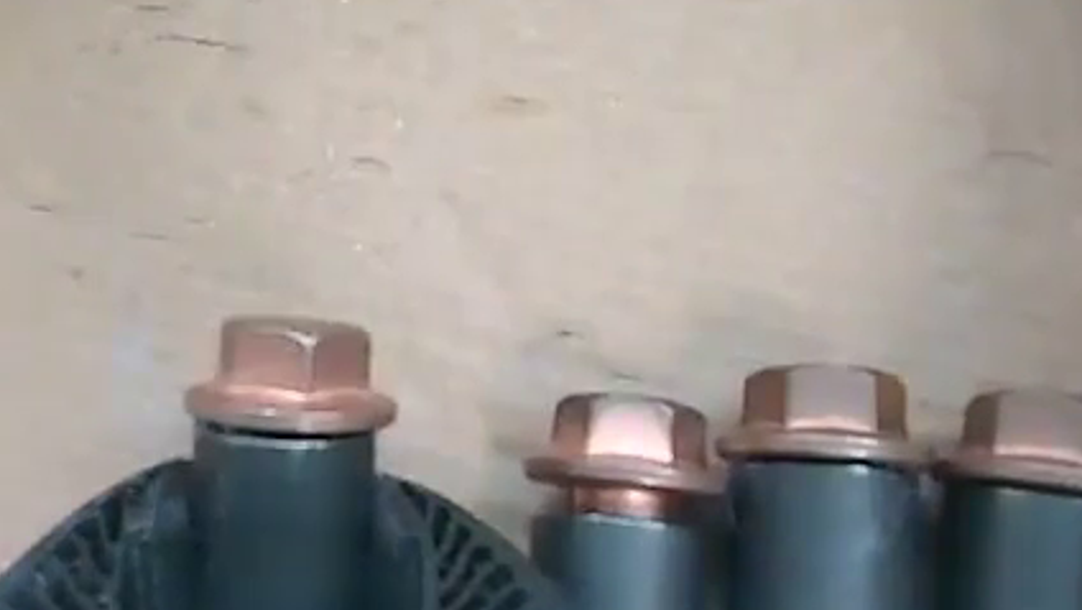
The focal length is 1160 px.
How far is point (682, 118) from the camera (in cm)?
15.5
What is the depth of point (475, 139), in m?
0.160
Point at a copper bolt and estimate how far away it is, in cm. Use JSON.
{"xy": [292, 373], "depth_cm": 11.5}
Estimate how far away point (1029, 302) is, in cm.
14.0
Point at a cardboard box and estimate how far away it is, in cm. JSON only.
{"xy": [639, 34], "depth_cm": 16.0}
